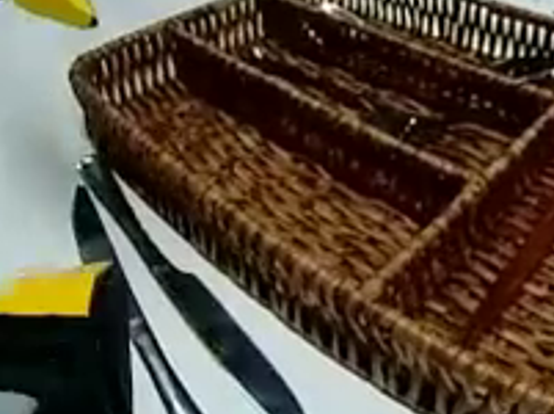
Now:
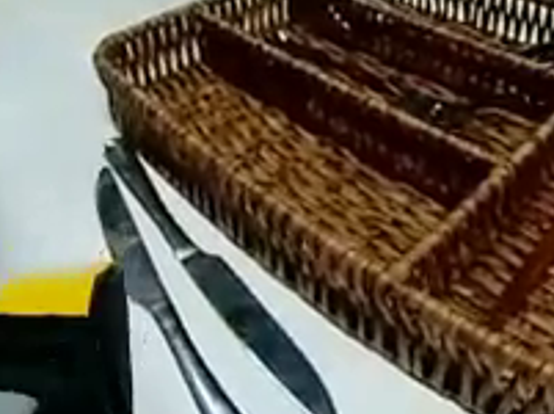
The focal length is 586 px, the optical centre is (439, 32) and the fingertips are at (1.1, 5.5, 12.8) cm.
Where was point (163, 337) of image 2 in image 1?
[139, 353]
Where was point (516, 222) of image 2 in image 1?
[491, 238]
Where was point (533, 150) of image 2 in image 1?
[506, 165]
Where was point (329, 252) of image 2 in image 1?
[302, 270]
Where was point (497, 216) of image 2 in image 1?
[470, 233]
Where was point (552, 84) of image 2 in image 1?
[526, 99]
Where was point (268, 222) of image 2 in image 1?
[240, 239]
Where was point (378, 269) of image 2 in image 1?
[351, 287]
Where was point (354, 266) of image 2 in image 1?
[326, 284]
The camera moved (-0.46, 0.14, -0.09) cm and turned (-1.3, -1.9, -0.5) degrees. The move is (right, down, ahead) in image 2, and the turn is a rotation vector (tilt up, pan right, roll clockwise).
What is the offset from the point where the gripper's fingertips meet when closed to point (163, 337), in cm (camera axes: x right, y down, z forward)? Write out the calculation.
In image 1: (139, 353)
Lens distortion: too large to triangulate
Depth ~ 20.3 cm
Right of the camera ~ -11.7 cm
Down from the camera ~ 12.9 cm
Offset = (right, down, depth) - fingertips = (-11.7, 12.9, 20.3) - (1.1, 5.5, 12.8) = (-12.8, 7.4, 7.5) cm
Would closing now pinch that exact spot? no
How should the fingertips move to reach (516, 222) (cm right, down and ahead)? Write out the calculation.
In image 1: (491, 238)
Lens distortion: small
With the camera's turn undone = (491, 238) rotated by (1.3, 1.9, 0.5) degrees = (508, 224)
Shift in x = 508 - 516 = -8 px, too small to triangulate
Depth ~ 26.8 cm
Right of the camera ~ 3.7 cm
Down from the camera ~ 9.1 cm
Offset = (right, down, depth) - fingertips = (3.7, 9.1, 26.8) - (1.1, 5.5, 12.8) = (2.6, 3.6, 14.0) cm
Would closing now pinch that exact spot? no
